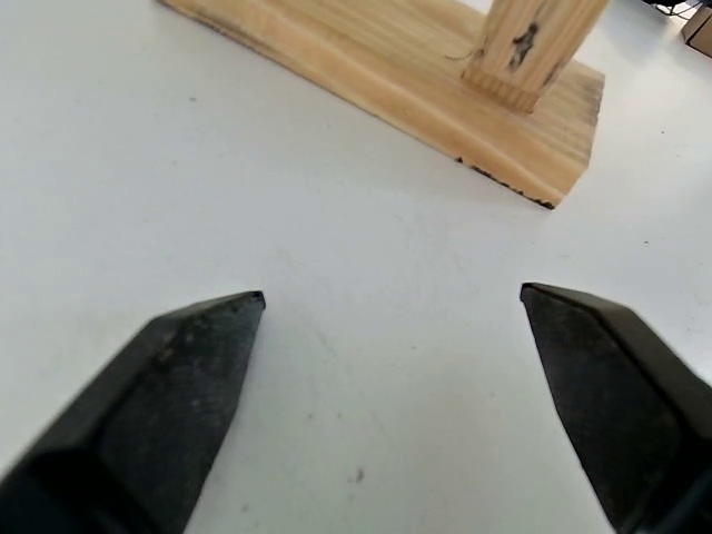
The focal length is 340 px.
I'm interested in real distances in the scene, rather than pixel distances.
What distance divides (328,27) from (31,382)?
0.176 metres

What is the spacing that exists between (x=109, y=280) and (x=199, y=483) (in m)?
0.066

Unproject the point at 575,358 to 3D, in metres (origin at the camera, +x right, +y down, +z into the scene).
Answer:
(0.044, 0.016, 0.074)

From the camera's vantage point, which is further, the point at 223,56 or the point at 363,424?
the point at 223,56

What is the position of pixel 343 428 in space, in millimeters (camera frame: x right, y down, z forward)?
(-8, 38, 89)

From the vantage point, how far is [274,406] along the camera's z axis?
0.289 ft

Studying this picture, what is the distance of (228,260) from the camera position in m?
0.108

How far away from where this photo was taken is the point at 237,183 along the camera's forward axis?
127 millimetres

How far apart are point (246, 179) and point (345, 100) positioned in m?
0.081

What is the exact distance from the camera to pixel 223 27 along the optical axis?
17.3 cm

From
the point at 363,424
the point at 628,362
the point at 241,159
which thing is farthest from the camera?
the point at 241,159

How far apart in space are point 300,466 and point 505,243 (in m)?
0.117

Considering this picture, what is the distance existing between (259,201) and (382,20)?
126mm

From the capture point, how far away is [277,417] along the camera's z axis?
3.42 inches

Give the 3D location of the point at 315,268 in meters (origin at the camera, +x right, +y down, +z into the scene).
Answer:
(-0.020, -0.005, 0.115)

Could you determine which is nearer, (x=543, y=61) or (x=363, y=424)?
(x=363, y=424)

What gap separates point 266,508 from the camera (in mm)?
76

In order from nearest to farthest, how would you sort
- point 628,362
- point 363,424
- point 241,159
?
point 628,362 → point 363,424 → point 241,159

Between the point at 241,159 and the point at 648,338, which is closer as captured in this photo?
the point at 648,338

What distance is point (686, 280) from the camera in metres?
0.157

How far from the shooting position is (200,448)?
0.068 m

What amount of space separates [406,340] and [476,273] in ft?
0.144

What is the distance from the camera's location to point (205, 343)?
69mm
